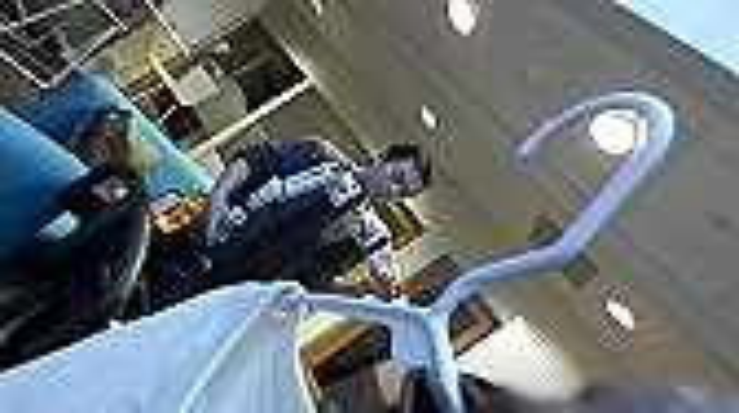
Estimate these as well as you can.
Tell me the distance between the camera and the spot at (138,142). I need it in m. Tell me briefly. Estimated at 1.6m.
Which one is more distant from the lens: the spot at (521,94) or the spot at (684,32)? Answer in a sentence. My answer is the spot at (521,94).
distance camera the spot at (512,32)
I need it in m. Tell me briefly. Somewhere near 2.5m.
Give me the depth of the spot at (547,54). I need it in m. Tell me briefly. Approximately 2.3m.
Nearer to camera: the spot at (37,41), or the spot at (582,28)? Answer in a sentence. The nearer one is the spot at (582,28).
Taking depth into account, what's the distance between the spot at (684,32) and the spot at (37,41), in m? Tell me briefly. About 4.0m.
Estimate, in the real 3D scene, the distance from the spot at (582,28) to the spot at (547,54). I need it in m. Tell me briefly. Approximately 0.3m.
